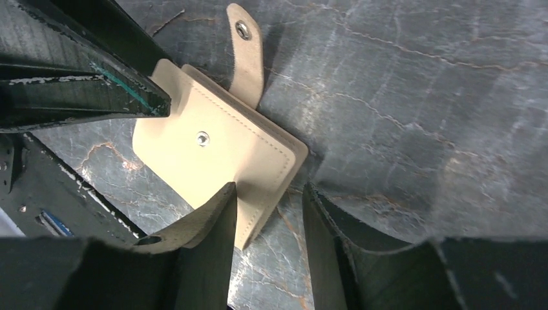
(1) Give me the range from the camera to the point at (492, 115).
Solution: 11.6 cm
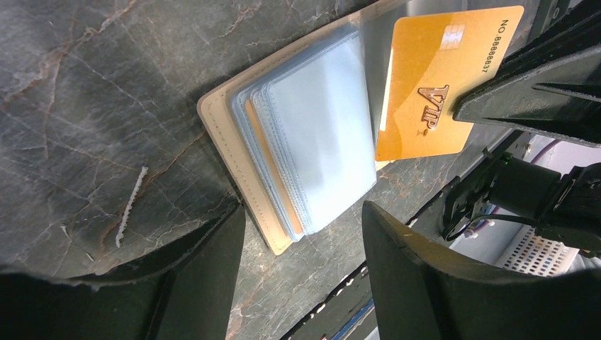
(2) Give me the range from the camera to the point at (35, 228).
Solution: 10.0 cm
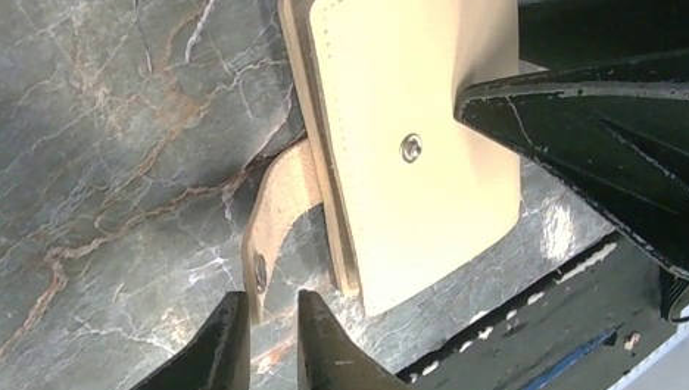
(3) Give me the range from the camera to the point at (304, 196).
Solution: 18.8 cm
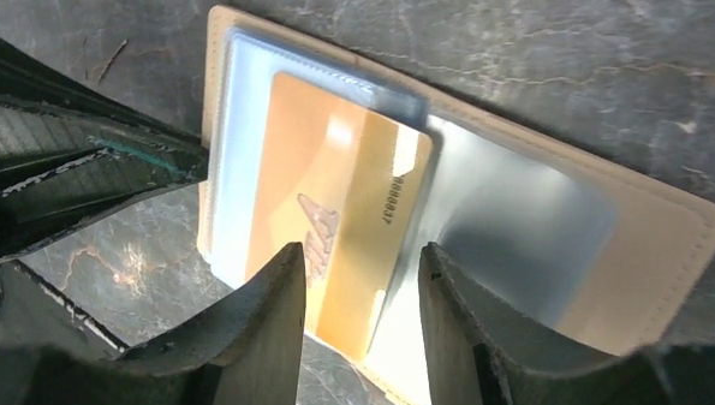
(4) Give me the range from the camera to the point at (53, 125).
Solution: 16.6 cm
